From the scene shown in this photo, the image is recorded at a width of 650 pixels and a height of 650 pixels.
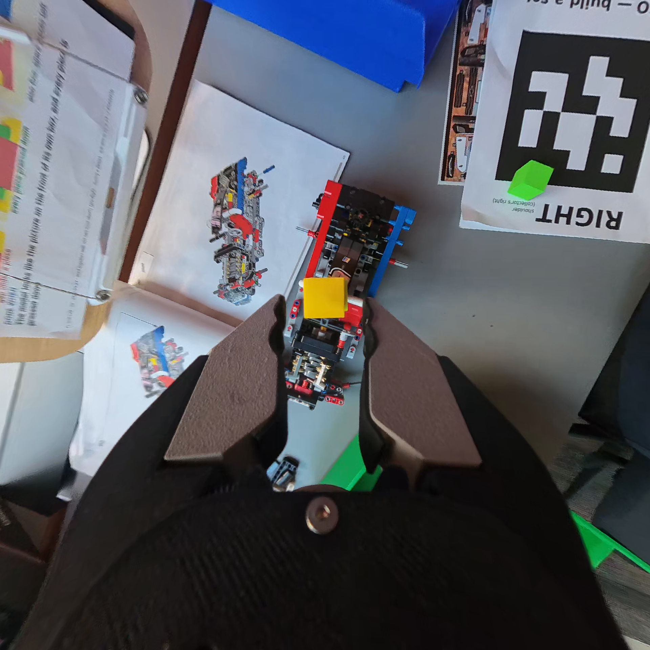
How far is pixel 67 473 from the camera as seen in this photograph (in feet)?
1.30

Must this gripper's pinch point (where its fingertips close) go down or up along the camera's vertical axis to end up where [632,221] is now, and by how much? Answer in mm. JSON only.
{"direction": "up", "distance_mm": 101}

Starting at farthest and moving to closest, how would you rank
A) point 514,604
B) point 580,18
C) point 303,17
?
point 580,18 > point 303,17 > point 514,604

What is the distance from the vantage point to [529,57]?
0.29 meters

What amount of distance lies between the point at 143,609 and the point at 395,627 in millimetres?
36

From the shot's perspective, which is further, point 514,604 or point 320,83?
point 320,83

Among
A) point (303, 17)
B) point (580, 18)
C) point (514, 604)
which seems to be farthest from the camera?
point (580, 18)

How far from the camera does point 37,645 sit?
0.04 metres

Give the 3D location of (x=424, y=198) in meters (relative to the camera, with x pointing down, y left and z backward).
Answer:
(-0.148, -0.116, -0.318)

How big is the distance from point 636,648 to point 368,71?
7.200 ft

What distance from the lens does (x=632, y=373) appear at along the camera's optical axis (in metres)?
0.30

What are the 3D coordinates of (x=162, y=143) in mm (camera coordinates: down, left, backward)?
(-218, 194, -326)

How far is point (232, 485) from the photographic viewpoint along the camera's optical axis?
0.217ft

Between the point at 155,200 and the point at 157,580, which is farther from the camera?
the point at 155,200

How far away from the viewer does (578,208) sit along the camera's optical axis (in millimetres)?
308

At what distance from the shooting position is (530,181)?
0.28 metres

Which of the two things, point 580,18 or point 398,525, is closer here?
point 398,525

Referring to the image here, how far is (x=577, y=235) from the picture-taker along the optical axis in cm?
31.1

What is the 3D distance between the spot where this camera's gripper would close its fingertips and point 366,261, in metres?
0.17

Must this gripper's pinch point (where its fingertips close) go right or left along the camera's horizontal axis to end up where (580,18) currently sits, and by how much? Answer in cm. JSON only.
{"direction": "right", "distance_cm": 26.8}

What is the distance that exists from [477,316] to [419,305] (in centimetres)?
7.0

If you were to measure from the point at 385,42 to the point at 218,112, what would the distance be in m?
0.19

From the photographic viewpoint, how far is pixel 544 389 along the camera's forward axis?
33.5 cm

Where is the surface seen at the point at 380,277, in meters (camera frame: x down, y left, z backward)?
(-0.049, -0.058, -0.283)

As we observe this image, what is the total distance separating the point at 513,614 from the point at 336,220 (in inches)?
11.29

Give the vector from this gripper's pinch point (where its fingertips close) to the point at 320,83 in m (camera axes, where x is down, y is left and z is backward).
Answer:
(-0.259, 0.005, -0.157)

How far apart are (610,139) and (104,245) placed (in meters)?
0.54
